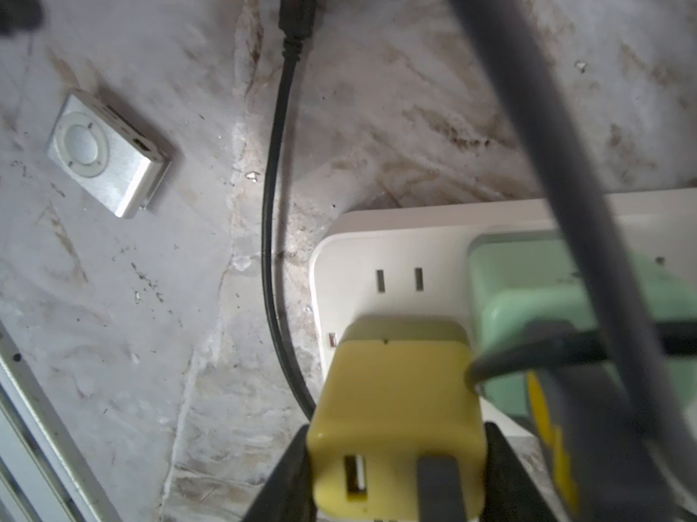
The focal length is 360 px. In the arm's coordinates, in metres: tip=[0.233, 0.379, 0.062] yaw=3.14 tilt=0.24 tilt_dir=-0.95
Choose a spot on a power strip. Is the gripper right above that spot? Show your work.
Power strip: at (390, 258)
Spot straight below the gripper: (400, 443)
Error right in the picture: about -0.008 m
Error up in the picture: about 0.039 m
Picture right, in the arm's axes = (cos(yaw), sin(yaw)) = (cos(3.14), sin(3.14)) = (-1.000, 0.002)
Picture up, in the arm's axes = (-sin(yaw), cos(yaw)) = (-0.002, -1.000)
Move = error right * picture right + error up * picture up = -0.008 * (-1.000, 0.002) + 0.039 * (-0.002, -1.000) = (0.008, -0.039) m
Goal = tip + move = (0.233, 0.379) + (0.008, -0.039) = (0.241, 0.340) m
Length of the move = sqrt(0.008^2 + (-0.039)^2) = 0.040 m
Lined up (within 0.02 m)? 0.040 >= 0.02, so no
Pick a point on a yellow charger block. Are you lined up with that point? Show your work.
Yellow charger block: at (397, 408)
Spot straight below the gripper: (400, 443)
Error right in the picture: about 0.000 m
Error up in the picture: about 0.018 m
Picture right, in the arm's axes = (cos(yaw), sin(yaw)) = (cos(3.14), sin(3.14)) = (-1.000, 0.002)
Picture up, in the arm's axes = (-sin(yaw), cos(yaw)) = (-0.002, -1.000)
Move = error right * picture right + error up * picture up = 0.000 * (-1.000, 0.002) + 0.018 * (-0.002, -1.000) = (0.000, -0.018) m
Goal = tip + move = (0.233, 0.379) + (0.000, -0.018) = (0.233, 0.361) m
Length of the move = sqrt(0.000^2 + (-0.018)^2) = 0.018 m
Lined up (within 0.02 m)? 0.018 < 0.02, so yes
